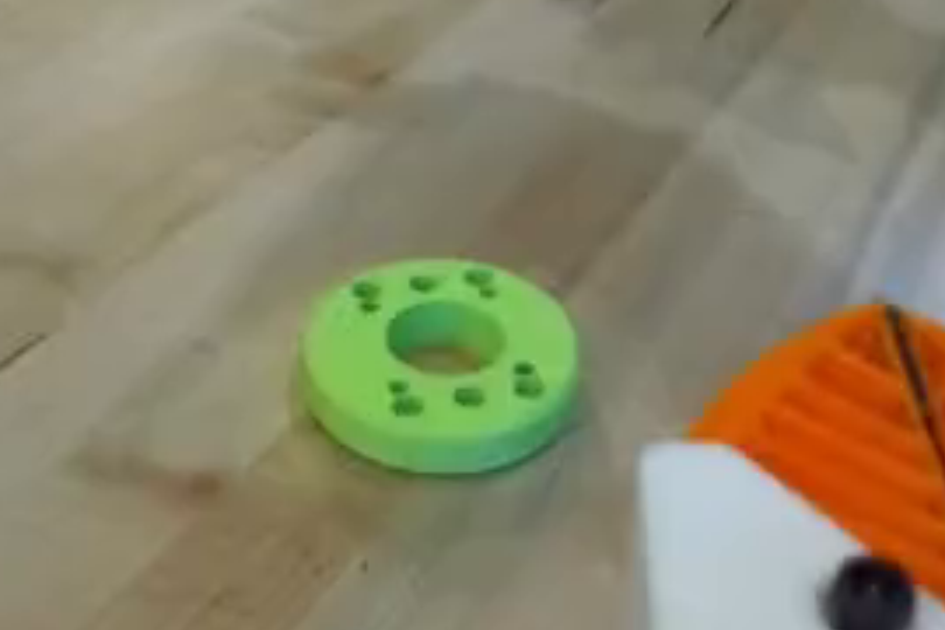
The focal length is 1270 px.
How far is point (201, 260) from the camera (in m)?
0.458
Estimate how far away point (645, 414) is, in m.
0.422
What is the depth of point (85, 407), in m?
0.394
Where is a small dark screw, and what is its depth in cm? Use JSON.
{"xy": [866, 603], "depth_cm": 10.9}
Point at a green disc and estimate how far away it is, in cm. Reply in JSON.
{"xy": [439, 341], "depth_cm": 42.8}
